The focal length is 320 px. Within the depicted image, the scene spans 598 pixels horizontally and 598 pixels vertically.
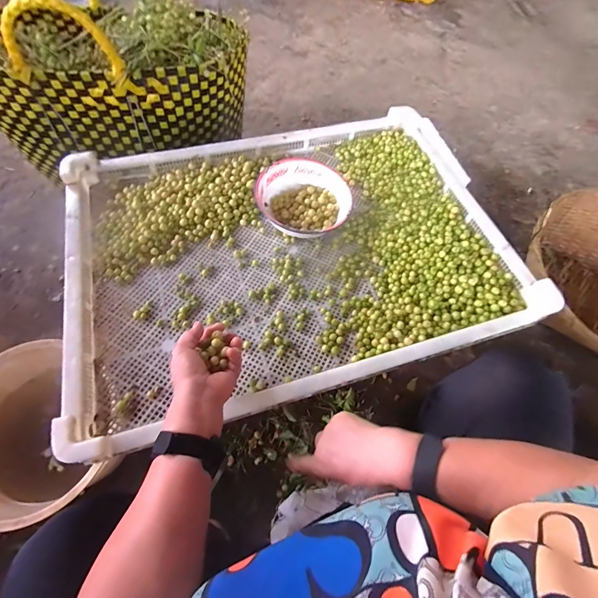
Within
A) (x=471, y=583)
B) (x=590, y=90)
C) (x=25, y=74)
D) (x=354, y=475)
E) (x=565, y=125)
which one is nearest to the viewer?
(x=471, y=583)

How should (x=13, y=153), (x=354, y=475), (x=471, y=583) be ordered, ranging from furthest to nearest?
(x=13, y=153) → (x=354, y=475) → (x=471, y=583)

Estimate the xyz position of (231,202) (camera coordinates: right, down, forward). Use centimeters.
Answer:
(-14.5, -20.7, 69.6)

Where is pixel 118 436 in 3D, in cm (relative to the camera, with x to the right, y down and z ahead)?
(-24.4, 18.6, 44.0)

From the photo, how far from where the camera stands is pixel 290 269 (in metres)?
0.639

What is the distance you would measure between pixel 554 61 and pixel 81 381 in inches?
102.91

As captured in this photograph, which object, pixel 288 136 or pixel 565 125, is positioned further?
pixel 565 125

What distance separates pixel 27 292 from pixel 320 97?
137.9 centimetres

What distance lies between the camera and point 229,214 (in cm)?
69.0

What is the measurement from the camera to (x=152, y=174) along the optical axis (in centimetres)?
72.5

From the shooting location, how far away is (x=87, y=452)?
1.334ft

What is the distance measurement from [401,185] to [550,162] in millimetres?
1040

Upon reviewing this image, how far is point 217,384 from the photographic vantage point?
0.406 m

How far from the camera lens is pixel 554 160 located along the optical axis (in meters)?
1.345

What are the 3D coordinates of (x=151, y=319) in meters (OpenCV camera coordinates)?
(-0.259, 0.037, 0.570)

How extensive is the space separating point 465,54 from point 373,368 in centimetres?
198.4

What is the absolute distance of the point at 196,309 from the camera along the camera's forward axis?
1.917 feet

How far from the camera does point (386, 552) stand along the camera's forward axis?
0.243m

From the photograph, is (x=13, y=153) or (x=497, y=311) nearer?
(x=497, y=311)

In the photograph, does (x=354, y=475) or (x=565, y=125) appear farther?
(x=565, y=125)

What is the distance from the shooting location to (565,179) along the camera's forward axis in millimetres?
1351

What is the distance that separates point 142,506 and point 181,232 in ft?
1.604

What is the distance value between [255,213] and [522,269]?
53.8 cm
